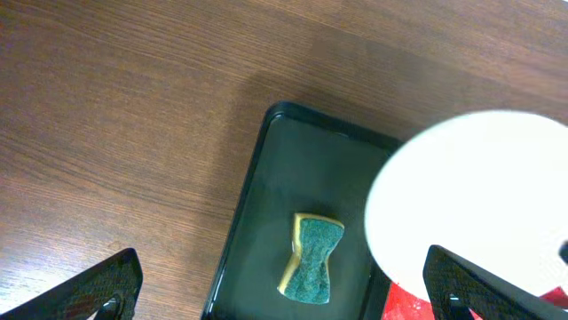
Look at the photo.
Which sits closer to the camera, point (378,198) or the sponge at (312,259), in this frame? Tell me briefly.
That would be point (378,198).
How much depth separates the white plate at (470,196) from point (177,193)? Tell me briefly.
It's 9.2 centimeters deeper.
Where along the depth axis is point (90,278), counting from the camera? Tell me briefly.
Around 7.2 centimeters.
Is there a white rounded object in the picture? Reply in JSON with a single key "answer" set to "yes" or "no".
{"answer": "yes"}
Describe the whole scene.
A dark tray with rounded corners sits on a brown wood-grain surface, with a small green and yellowish sponge-like item inside it. A large white rounded object, which looks like a plate, covers the right side of the view, with something red partly visible below it. Dark gripper fingers show at the lower left and lower right edges.
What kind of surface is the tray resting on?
A brown wood-grain surface
